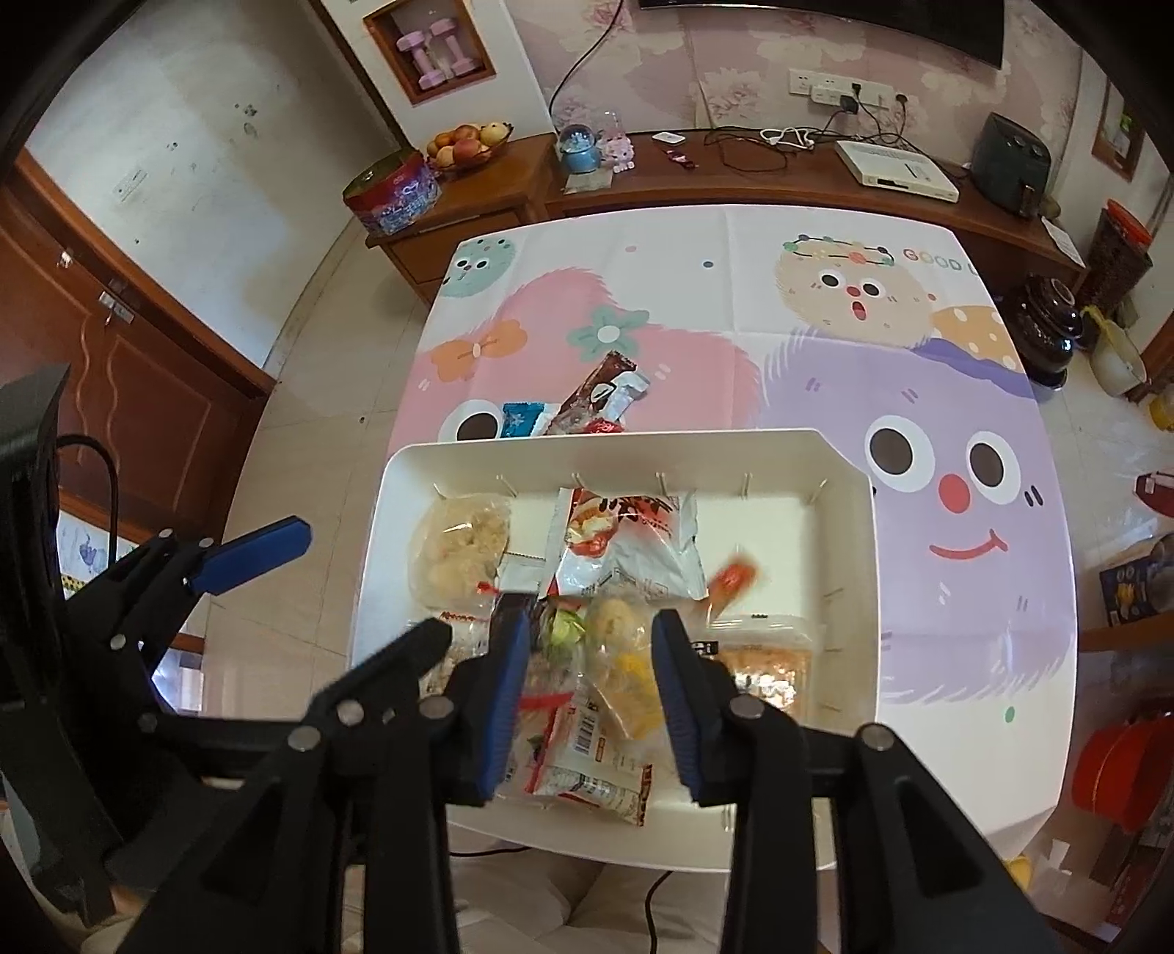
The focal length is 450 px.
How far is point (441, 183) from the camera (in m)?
0.954
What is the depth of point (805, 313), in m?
0.344
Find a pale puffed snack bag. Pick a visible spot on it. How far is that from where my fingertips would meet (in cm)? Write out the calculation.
Where the fingertips would meet: at (592, 629), depth ≈ 12.9 cm
Pale puffed snack bag: at (458, 547), depth ≈ 31.3 cm
Ahead = object depth − fingertip depth = 31.3 − 12.9 = 18.4 cm
Right of the fingertips ≈ -9.5 cm
Down from the fingertips ≈ -0.7 cm
Total distance = √(ahead² + right² + down²) = √(18.4² + (-9.5)² + (-0.7)²) = 20.7 cm
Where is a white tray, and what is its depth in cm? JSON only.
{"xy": [844, 469], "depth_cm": 23.2}
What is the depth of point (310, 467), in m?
1.354
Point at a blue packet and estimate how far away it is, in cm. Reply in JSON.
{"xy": [522, 417], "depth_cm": 35.8}
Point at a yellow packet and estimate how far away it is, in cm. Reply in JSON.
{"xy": [629, 687], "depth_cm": 23.0}
